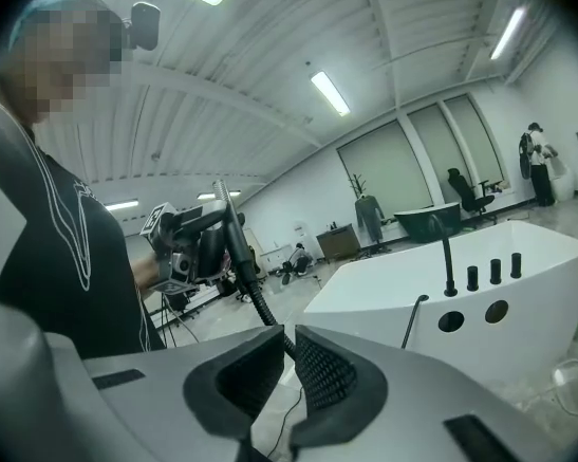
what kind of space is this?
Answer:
It's a large indoor room with white walls, a ribbed white ceiling and strip lights.
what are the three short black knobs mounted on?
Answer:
the rim of the white bathtub
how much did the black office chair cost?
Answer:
Can't tell the chair's price from the photo.
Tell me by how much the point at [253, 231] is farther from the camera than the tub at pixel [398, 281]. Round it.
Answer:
15 feet
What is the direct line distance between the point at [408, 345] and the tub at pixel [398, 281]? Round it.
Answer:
1 foot
